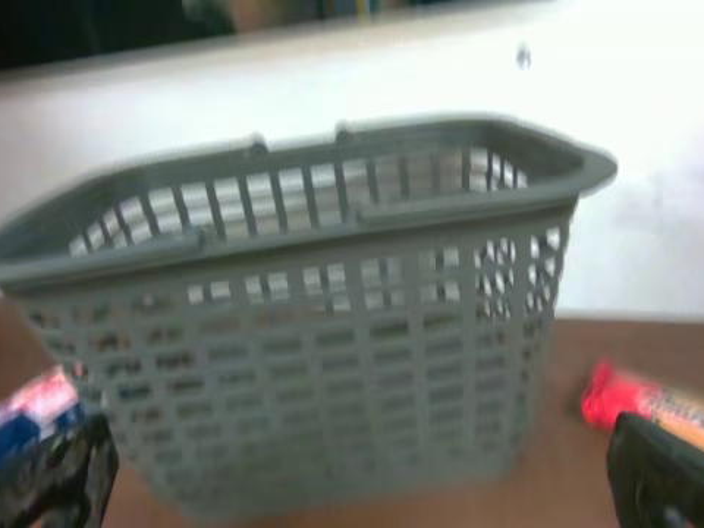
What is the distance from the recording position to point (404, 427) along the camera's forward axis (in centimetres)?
37.0

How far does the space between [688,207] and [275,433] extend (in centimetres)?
52.0

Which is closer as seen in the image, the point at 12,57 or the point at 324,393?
the point at 324,393

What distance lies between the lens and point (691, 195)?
0.531 m

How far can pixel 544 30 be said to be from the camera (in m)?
0.505

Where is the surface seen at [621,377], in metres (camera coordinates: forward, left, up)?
(0.464, -0.268, -0.113)

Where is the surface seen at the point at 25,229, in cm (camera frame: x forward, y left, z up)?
(35.6, 24.1, 2.6)

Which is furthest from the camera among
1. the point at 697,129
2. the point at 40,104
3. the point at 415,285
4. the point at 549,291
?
the point at 40,104

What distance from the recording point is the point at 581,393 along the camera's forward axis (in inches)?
19.57

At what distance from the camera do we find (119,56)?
2.333ft

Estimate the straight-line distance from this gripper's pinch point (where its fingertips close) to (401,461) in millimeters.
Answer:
328

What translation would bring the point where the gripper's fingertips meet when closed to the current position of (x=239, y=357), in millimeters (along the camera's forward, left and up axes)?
(223, 77, -27)

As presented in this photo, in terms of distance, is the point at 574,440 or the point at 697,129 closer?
the point at 574,440

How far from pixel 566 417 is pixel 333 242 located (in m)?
0.344

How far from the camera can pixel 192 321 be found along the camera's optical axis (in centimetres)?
29.8

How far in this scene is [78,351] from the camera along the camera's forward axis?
31.0 cm

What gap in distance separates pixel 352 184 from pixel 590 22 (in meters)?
0.304

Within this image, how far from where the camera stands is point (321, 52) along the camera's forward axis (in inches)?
23.09

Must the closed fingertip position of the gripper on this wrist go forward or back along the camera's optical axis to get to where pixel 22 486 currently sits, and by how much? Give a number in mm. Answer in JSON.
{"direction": "back", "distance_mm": 24}

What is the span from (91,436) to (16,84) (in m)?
0.871

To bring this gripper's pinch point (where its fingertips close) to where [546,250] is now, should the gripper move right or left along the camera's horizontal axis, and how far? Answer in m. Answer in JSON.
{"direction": "right", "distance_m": 0.121}

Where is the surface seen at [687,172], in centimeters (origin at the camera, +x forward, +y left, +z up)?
(52.2, -37.8, 10.4)

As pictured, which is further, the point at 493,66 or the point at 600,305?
the point at 600,305

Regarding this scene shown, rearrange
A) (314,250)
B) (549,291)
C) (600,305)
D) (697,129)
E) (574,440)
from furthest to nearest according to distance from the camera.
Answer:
(600,305) → (697,129) → (574,440) → (549,291) → (314,250)

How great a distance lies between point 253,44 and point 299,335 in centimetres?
45.8

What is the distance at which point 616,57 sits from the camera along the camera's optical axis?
495mm

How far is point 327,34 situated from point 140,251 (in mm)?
432
